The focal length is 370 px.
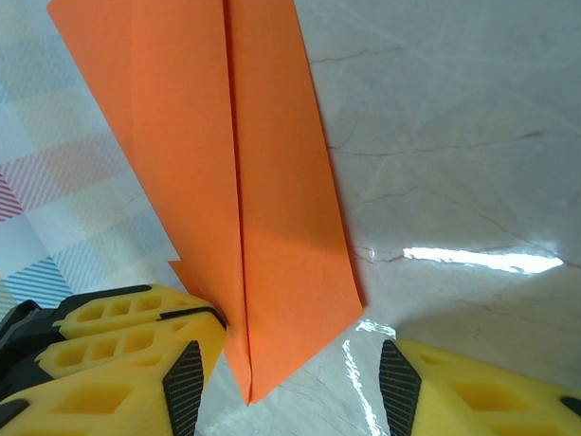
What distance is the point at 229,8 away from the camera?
79mm

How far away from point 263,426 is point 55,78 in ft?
0.691

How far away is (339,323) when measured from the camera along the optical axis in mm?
103

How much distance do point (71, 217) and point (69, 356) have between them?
225mm

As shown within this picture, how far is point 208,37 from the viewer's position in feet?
0.282

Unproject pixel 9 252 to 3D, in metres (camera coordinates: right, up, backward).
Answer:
(-0.473, -0.058, -0.612)

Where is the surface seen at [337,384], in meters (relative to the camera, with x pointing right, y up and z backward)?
(0.016, -0.055, -0.123)

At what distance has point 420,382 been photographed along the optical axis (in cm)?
6.8

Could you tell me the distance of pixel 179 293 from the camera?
0.534ft

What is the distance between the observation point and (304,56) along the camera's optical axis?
0.071 metres

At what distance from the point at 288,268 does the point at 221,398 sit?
177 mm

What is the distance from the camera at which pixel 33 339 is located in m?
0.144

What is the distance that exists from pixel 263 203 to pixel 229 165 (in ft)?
0.048

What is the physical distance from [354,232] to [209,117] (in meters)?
0.050

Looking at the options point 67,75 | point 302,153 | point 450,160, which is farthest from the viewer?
point 67,75

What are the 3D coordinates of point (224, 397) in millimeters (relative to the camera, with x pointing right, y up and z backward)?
(-42, -115, -235)

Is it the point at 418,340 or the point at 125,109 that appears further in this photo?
the point at 125,109

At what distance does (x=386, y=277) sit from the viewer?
84 millimetres

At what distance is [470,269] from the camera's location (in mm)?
68

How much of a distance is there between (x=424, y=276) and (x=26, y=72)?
24.4cm

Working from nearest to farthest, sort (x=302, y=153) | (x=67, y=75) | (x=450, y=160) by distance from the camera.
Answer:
(x=450, y=160)
(x=302, y=153)
(x=67, y=75)

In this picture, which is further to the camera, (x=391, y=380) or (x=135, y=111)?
(x=135, y=111)

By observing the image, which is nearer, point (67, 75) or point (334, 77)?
point (334, 77)
